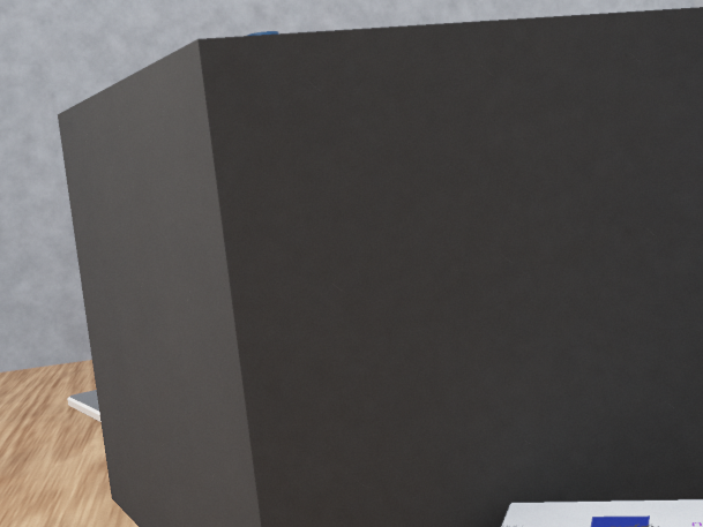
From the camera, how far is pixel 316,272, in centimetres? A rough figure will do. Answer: Looks like 37 cm.
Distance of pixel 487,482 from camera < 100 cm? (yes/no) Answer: yes
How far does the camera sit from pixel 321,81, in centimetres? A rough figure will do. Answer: Its depth is about 37 cm.
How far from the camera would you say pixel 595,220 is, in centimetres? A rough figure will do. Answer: Maybe 42 cm.
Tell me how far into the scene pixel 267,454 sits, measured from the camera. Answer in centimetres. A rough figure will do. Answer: It's roughly 36 cm from the lens.
